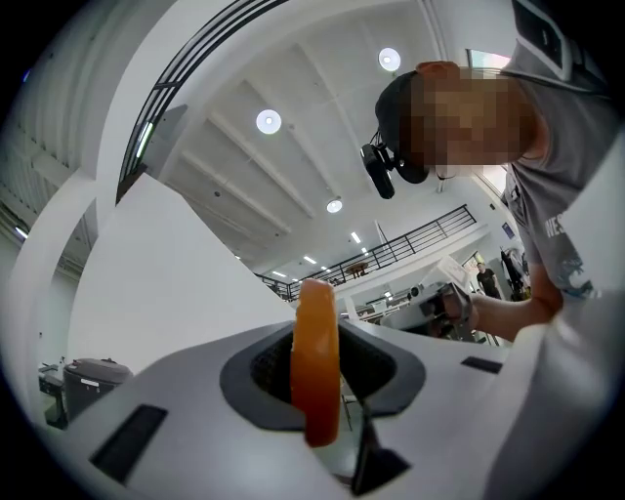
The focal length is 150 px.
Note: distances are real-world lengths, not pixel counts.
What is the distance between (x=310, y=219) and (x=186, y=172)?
5569mm

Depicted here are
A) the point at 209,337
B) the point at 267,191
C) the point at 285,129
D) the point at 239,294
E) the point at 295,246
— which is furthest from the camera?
the point at 295,246

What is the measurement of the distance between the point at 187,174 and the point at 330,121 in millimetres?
4954

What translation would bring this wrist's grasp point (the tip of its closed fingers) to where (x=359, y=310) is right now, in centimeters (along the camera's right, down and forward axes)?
(292.4, 396.6, 880.8)

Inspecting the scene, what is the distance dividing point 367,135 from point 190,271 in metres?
5.787

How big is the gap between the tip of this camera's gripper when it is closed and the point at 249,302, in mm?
2954

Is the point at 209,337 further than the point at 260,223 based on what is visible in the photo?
No

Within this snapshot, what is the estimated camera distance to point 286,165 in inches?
185.12

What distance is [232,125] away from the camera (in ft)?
10.533

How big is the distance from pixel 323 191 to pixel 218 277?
509.8 centimetres

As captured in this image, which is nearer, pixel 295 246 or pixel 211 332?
pixel 211 332

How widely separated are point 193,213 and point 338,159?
15.296ft

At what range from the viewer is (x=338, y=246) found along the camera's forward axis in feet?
26.123

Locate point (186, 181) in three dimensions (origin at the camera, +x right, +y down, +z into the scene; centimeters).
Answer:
(-453.0, -237.5, 391.4)

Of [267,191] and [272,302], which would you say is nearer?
[272,302]

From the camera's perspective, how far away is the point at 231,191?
4.787 meters

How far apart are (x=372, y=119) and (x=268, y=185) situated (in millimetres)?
4222

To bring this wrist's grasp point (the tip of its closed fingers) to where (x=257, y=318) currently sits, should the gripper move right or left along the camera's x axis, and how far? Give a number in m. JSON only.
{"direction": "left", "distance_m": 1.112}

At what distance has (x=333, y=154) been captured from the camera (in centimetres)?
452.2

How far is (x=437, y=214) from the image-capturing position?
175.75 inches

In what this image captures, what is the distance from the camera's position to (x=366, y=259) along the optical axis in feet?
18.160

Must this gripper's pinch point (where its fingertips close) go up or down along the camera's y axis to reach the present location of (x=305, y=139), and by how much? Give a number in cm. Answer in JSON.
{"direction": "up", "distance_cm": 344.0}

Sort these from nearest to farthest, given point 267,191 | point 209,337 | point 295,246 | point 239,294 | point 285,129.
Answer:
point 209,337
point 239,294
point 285,129
point 267,191
point 295,246

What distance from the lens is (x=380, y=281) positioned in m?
4.259

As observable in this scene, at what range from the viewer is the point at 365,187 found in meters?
5.901

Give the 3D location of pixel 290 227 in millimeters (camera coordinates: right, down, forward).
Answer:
(-1247, -1104, 7435)

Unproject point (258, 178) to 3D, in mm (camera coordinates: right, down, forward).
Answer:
(-2049, -2556, 4841)
